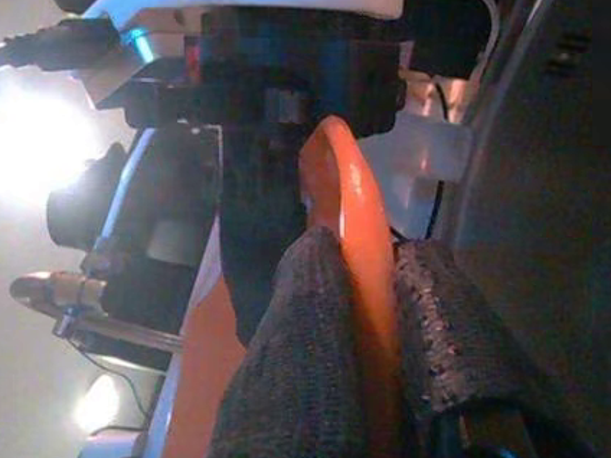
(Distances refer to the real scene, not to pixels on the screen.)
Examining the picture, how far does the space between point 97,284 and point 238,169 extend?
0.294m

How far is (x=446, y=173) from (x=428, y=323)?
481 mm

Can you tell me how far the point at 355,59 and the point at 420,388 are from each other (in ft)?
0.338

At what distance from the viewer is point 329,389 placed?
0.203 ft

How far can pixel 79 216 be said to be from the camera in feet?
2.603

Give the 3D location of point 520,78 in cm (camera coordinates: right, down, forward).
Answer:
(15.8, -11.0, 41.8)

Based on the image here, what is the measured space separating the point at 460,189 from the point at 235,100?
1.357 feet

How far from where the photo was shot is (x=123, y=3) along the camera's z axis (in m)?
0.164

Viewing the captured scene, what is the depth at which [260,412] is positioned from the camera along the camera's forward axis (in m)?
0.061

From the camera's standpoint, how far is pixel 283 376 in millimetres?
64

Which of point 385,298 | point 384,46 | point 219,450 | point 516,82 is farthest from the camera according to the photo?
point 516,82

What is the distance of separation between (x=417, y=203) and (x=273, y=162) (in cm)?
48.5

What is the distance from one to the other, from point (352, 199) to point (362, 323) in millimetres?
28

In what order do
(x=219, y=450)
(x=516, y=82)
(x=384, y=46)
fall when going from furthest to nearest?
(x=516, y=82)
(x=384, y=46)
(x=219, y=450)

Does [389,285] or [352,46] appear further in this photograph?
[352,46]

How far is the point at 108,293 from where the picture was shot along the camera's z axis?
1.368 ft

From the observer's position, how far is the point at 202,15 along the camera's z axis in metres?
0.144

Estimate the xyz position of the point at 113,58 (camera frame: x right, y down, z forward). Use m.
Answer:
(-0.057, -0.051, 0.173)

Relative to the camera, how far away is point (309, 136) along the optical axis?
0.144 meters

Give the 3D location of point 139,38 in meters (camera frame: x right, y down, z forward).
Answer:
(-0.048, -0.055, 0.166)

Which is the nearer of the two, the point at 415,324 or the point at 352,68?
the point at 415,324

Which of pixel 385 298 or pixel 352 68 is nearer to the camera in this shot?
pixel 385 298

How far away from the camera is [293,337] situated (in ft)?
0.223
